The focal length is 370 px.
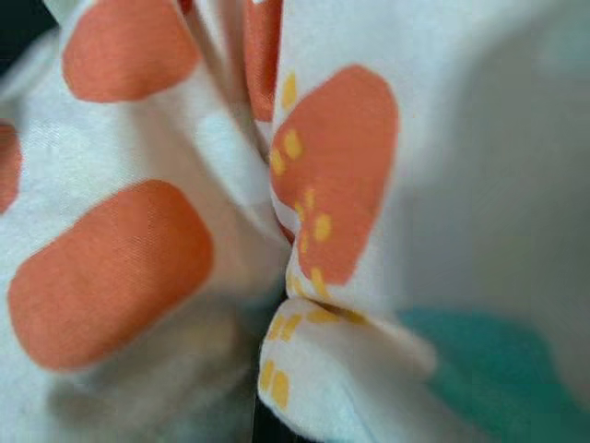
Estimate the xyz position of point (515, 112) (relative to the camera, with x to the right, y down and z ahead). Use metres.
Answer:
(0.040, -0.019, 0.068)

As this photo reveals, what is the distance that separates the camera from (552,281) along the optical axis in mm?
66

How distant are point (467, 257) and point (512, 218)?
0.011 metres

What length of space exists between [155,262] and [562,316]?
7.1 centimetres

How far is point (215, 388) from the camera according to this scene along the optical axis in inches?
2.79

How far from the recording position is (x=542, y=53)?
0.085 metres

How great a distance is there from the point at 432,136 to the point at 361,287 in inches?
1.19

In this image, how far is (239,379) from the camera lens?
7.3cm

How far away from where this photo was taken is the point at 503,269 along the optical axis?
2.68 inches

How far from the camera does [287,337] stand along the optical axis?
2.64 inches

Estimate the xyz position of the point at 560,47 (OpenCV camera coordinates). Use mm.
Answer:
(57, -36, 80)

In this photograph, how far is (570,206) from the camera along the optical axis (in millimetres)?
64

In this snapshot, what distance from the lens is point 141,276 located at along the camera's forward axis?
0.212 feet

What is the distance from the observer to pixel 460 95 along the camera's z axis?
0.068 m

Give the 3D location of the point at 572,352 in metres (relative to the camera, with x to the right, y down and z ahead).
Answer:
(0.046, 0.022, 0.062)

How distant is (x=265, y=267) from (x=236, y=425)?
31 millimetres

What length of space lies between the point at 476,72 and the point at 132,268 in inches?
2.76

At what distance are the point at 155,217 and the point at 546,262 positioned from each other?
69 mm
